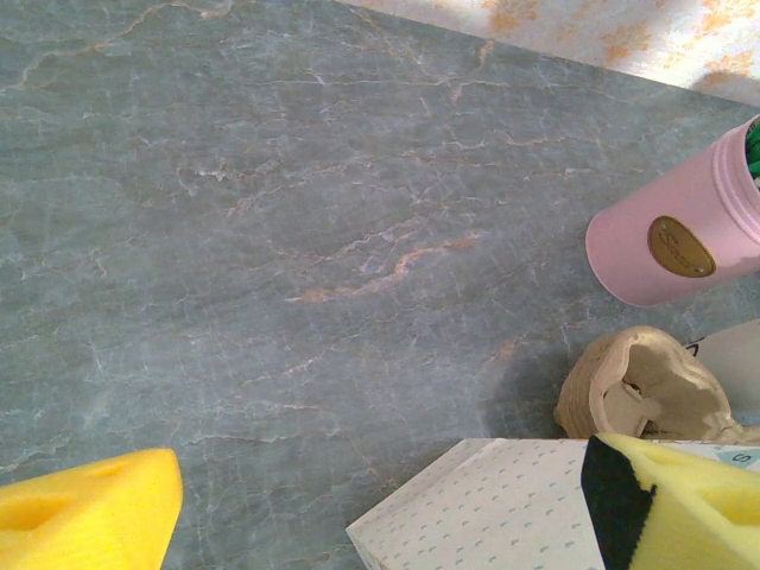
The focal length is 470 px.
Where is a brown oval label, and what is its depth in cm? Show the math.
Pixel: (677, 249)
Edge pixels: (651, 224), (703, 277)
Apparent size = √((703 − 651)² + (277 − 224)²) = 74 px
Physical size ≈ 5.6 cm
Depth = focal length × physical size ÷ apparent size = 470 × 5.6 ÷ 74 = 35.6 cm
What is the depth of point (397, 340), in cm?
36.8
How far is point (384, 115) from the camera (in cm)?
43.4
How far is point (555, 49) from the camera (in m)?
0.519
